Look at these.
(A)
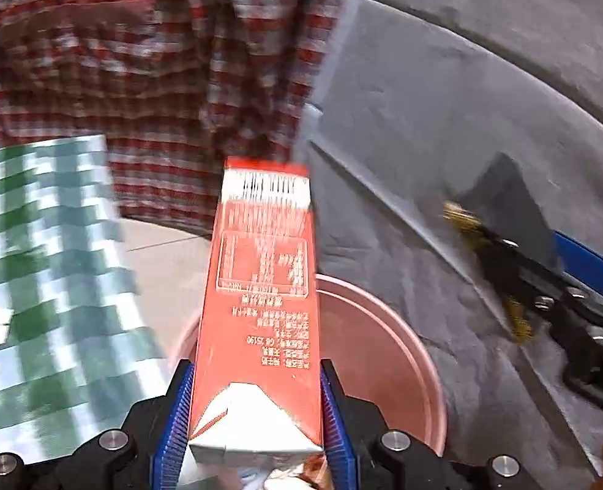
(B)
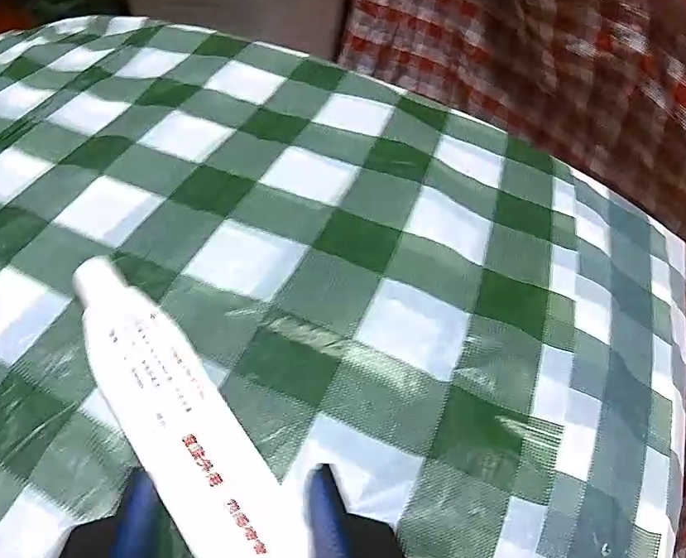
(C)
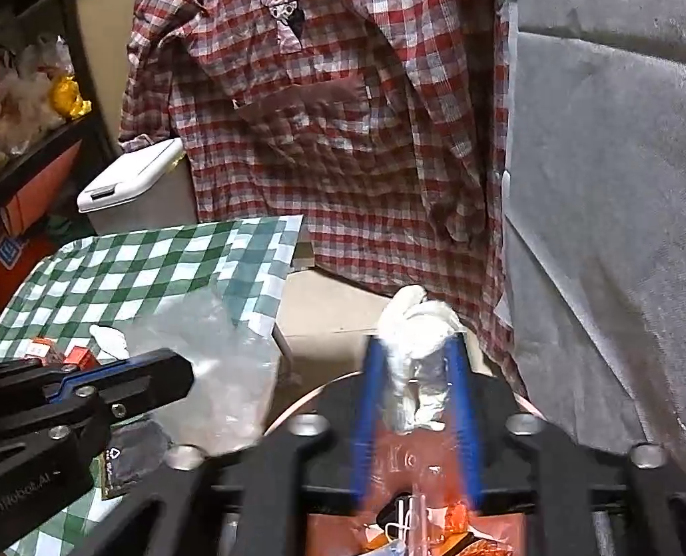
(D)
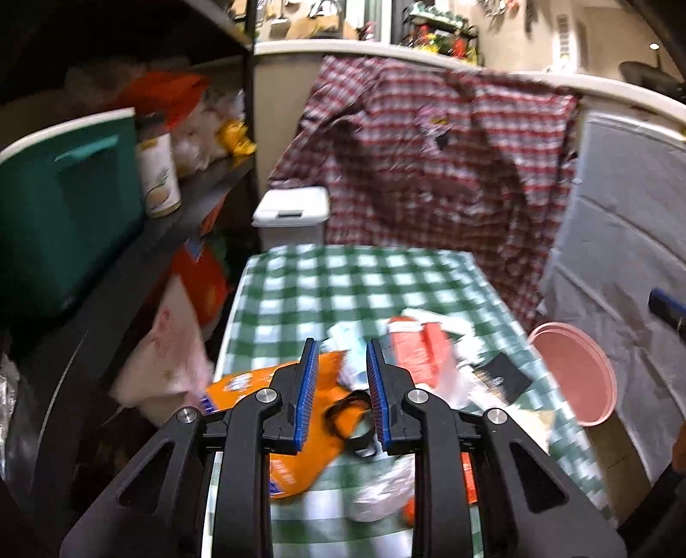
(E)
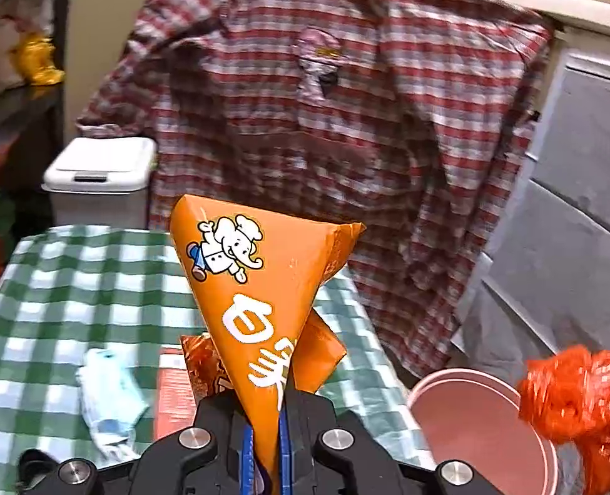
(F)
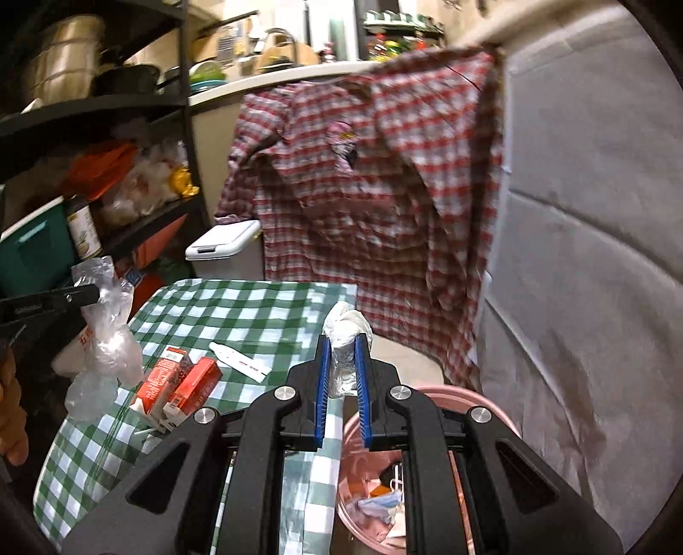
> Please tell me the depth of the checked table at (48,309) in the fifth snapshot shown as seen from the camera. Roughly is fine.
0.36 m.
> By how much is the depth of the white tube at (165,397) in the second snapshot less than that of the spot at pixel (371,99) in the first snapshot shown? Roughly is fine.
0.25 m.
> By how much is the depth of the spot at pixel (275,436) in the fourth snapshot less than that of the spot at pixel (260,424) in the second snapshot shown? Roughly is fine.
0.07 m.
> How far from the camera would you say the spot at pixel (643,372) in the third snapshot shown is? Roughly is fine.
0.17 m.
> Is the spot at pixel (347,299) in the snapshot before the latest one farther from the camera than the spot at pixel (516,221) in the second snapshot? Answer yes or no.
Yes.
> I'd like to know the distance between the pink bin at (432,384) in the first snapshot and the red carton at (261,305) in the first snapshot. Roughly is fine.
0.28 m.
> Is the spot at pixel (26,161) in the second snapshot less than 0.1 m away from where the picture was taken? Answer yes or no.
No.
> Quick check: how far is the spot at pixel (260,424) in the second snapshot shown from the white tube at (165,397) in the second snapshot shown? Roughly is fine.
0.03 m.
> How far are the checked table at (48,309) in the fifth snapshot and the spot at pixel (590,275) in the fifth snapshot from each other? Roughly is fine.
0.68 m.
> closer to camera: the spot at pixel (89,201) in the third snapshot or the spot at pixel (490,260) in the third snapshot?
The spot at pixel (490,260) in the third snapshot.
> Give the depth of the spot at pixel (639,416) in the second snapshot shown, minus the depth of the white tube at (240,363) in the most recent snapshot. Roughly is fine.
-0.20 m.
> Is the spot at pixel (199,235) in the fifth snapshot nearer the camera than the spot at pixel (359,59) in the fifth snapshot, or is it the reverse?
The spot at pixel (199,235) in the fifth snapshot.
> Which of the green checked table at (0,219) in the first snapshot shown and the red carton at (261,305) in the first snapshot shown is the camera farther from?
The green checked table.
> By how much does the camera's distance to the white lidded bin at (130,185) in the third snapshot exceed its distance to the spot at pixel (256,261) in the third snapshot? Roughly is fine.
0.21 m.
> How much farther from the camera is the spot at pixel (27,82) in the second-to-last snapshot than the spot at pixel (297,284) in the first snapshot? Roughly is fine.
0.46 m.
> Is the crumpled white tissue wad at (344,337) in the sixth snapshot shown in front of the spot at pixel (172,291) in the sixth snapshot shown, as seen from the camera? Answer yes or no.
Yes.
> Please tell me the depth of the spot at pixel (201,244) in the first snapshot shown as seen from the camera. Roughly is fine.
0.73 m.
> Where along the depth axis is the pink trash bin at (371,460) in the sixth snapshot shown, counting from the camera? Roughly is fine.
0.38 m.
